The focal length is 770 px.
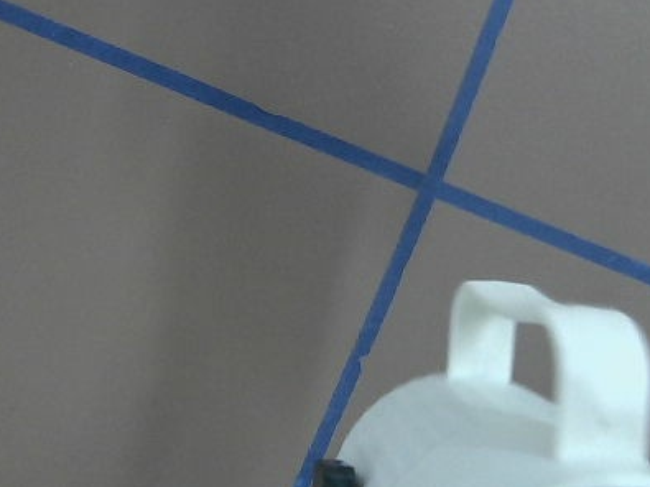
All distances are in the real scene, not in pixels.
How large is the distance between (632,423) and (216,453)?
30.7cm

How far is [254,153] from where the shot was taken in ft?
1.342

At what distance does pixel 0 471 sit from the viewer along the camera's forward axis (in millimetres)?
428

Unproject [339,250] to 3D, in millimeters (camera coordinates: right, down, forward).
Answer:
(8, 4, 416)

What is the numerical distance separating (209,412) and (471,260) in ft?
0.552

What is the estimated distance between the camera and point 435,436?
7.04 inches

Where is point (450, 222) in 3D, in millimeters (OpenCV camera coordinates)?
(68, -11, 416)

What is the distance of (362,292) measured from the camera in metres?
0.420

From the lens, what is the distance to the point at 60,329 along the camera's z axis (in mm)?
419

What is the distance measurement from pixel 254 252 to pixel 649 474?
0.277 meters

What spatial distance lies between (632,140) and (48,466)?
0.369 metres

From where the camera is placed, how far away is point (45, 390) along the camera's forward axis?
42.3 cm

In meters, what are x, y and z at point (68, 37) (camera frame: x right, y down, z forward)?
(-0.132, -0.106, 0.400)

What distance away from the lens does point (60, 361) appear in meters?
0.421

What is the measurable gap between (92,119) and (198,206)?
0.070 meters

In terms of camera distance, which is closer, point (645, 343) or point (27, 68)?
point (27, 68)

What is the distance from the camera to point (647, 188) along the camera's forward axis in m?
0.416

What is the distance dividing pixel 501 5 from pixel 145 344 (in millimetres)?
262

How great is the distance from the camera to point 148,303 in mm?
418
